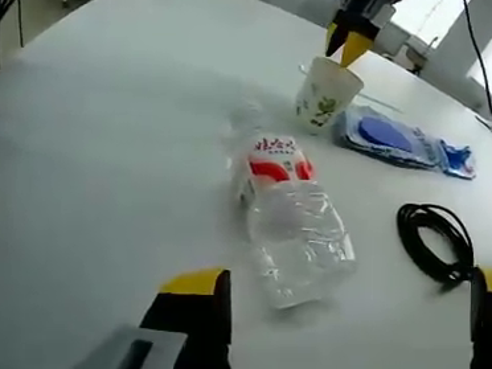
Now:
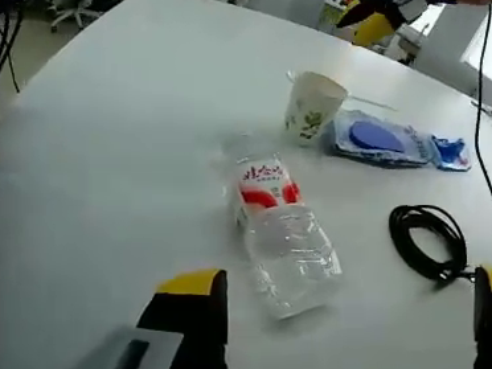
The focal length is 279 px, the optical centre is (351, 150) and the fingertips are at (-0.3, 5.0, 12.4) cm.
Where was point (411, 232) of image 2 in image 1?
[419, 231]
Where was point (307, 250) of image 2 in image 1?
[318, 232]
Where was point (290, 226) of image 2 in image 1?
[301, 204]
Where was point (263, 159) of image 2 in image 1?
[276, 133]
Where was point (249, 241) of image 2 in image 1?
[252, 221]
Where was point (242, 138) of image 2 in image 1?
[252, 113]
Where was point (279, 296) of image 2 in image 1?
[282, 282]
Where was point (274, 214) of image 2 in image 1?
[284, 191]
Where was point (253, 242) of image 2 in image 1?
[256, 222]
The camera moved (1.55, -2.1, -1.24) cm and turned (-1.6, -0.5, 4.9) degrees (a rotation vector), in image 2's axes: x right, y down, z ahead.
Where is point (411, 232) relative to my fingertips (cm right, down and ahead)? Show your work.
Match in image 1: (419, 231)
Lens distortion: too large to triangulate
Depth ≈ 32.2 cm
Right of the camera ≈ 7.2 cm
Down from the camera ≈ 10.0 cm
From the fingertips = (right, down, depth) - fingertips = (7.2, 10.0, 32.2) - (-0.3, 5.0, 12.4) = (7.5, 5.0, 19.8) cm
Is that point where the fingertips would close? no
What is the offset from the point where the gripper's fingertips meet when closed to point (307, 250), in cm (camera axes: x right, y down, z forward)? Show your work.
Match in image 1: (318, 232)
Lens distortion: too large to triangulate
Depth ≈ 18.3 cm
Right of the camera ≈ -3.0 cm
Down from the camera ≈ 7.0 cm
From the fingertips = (right, down, depth) - fingertips = (-3.0, 7.0, 18.3) - (-0.3, 5.0, 12.4) = (-2.7, 2.0, 5.9) cm
Is that point where the fingertips would close? no
